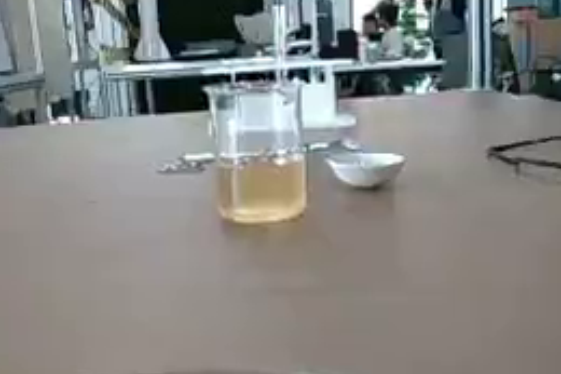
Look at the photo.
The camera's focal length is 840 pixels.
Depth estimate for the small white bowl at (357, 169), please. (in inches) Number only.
28.5
